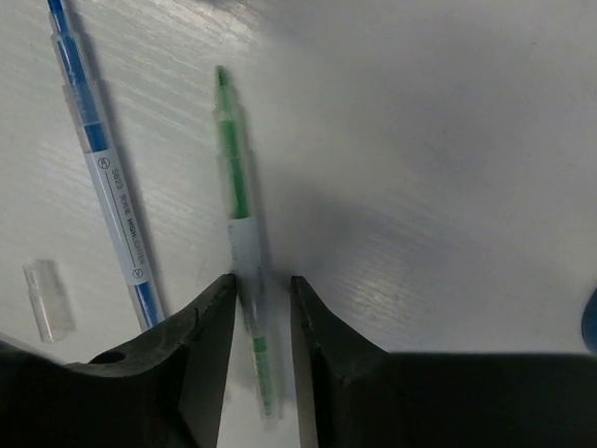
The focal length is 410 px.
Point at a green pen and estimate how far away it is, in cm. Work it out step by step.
Position in the image: (243, 230)
Edge pixels: (230, 243), (259, 239)
Size in the image = sqrt((259 - 230)^2 + (243 - 239)^2) = 29 px
True size: about 1.0 cm
Distance = focal length * true size / size in the image = 410 * 1.0 / 29 = 14.1 cm
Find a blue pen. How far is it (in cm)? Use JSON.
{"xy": [80, 92], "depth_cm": 12.0}
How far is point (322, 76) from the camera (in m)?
0.119
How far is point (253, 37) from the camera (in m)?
0.115
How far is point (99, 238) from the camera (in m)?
0.146
